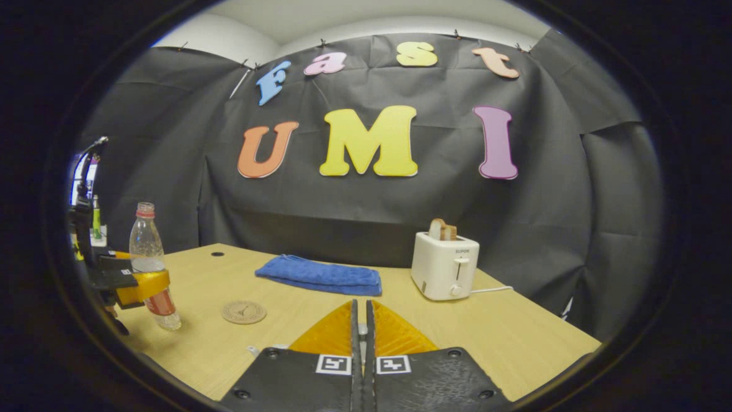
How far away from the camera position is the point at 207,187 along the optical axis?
30.61 inches

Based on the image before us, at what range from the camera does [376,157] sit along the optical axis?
680mm

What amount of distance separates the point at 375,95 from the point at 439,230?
0.65 meters

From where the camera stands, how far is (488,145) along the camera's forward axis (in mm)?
547

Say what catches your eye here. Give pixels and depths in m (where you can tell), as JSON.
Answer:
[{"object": "bottle", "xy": [151, 265]}, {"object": "coaster", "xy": [243, 312], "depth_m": 0.278}]

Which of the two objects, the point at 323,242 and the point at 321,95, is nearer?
the point at 323,242

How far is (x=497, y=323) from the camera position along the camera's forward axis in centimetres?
27.3

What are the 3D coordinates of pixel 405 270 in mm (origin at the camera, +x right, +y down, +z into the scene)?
(139, 252, 650)

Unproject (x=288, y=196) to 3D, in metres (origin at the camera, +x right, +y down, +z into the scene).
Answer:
(-0.296, -0.045, 0.724)

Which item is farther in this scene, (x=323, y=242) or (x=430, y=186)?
(x=323, y=242)

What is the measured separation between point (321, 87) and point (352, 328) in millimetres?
1016

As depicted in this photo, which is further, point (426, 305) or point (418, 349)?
point (426, 305)

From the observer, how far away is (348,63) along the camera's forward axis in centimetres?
76.5

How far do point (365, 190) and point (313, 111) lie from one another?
486 millimetres

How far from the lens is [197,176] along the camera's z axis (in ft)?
2.43

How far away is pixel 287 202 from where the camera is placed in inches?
28.31

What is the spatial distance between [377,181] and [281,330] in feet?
1.84

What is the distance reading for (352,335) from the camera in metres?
0.09
